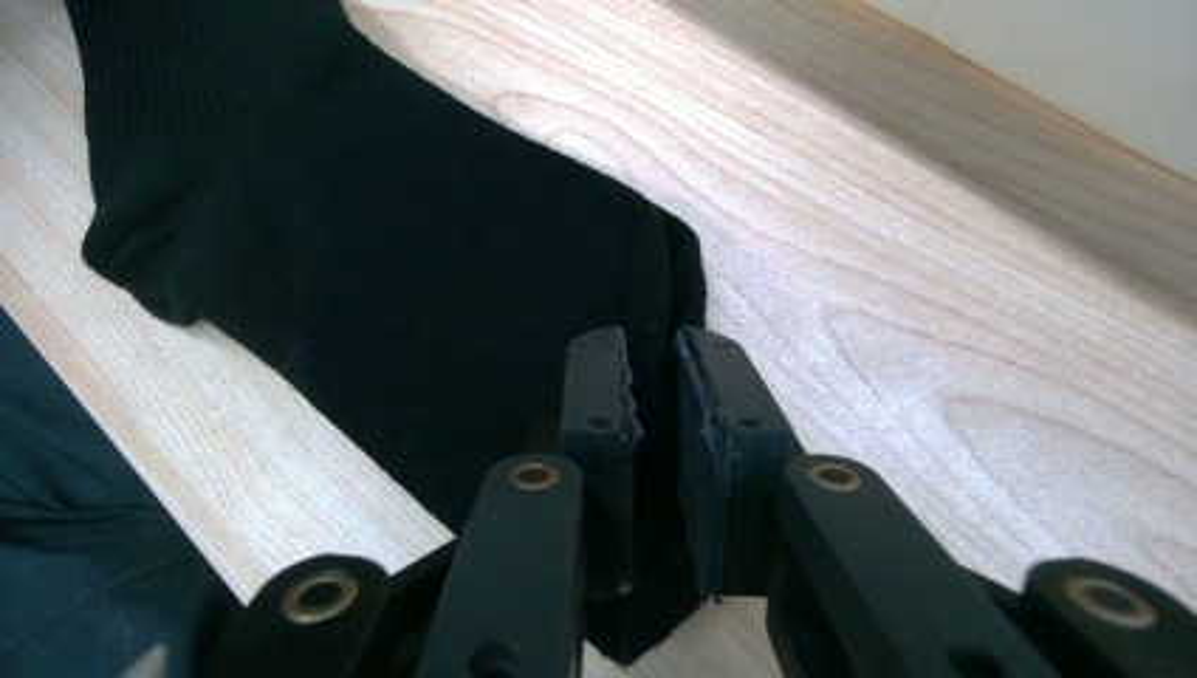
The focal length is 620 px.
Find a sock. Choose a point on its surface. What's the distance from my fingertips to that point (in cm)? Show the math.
Where the fingertips would meet: pixel (645, 374), depth ≈ 11.2 cm
Sock: pixel (331, 218), depth ≈ 15.4 cm
Ahead = object depth − fingertip depth = 15.4 − 11.2 = 4.2 cm
Right of the fingertips ≈ -7.6 cm
Down from the fingertips ≈ -3.7 cm
Straight-line distance = √(ahead² + right² + down²) = √(4.2² + (-7.6)² + (-3.7)²) = 9.4 cm
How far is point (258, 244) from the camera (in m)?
0.158
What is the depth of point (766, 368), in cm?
13.0
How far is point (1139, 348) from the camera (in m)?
0.117
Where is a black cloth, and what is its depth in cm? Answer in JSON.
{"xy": [114, 591], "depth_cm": 21.2}
